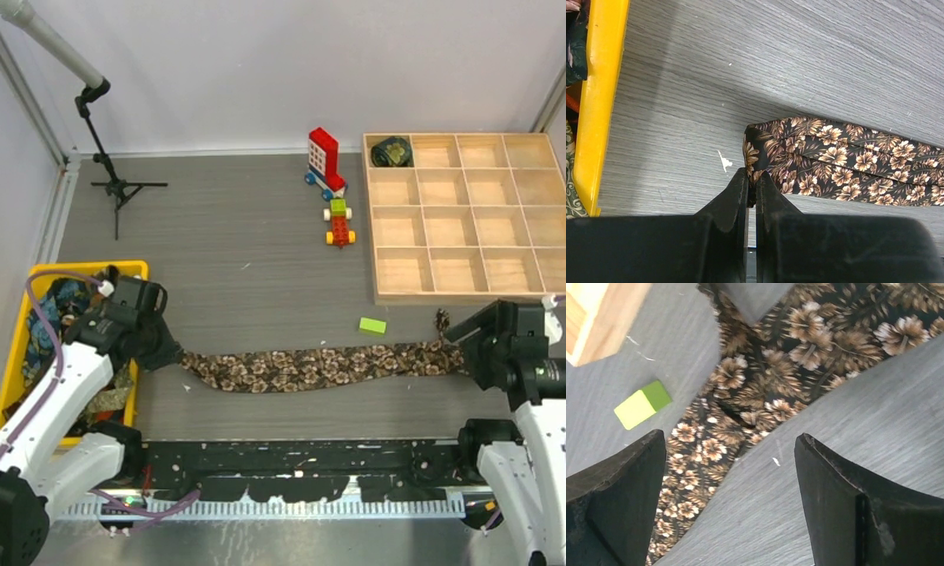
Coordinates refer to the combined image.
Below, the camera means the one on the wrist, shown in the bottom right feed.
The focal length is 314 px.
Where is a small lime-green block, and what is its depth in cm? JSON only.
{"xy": [642, 403], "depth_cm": 27.7}
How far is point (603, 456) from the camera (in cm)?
39.1
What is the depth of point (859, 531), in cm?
7.4
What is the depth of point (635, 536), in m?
0.105
